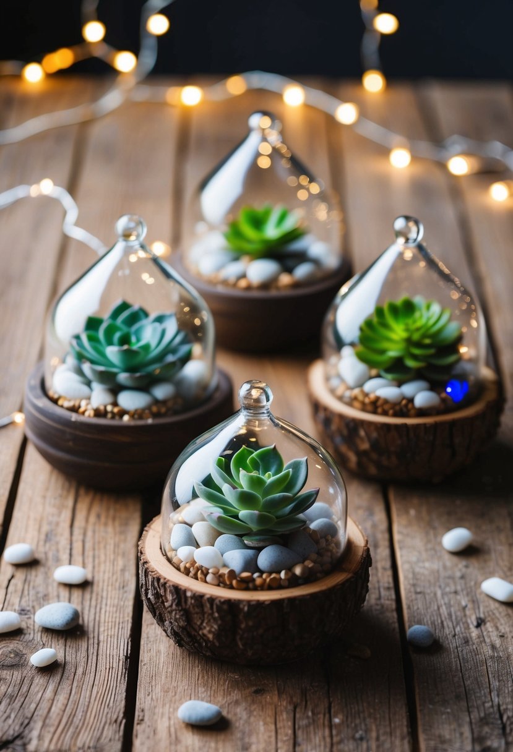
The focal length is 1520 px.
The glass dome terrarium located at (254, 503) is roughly ninety-eight millimetres across.
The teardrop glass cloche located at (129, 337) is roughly one hundred six millimetres across.
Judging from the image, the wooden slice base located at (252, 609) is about one hundred thirteen millimetres long.
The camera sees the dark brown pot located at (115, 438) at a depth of nine hundred thirty-nine millimetres.
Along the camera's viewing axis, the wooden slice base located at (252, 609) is seven hundred eighty-six millimetres out.
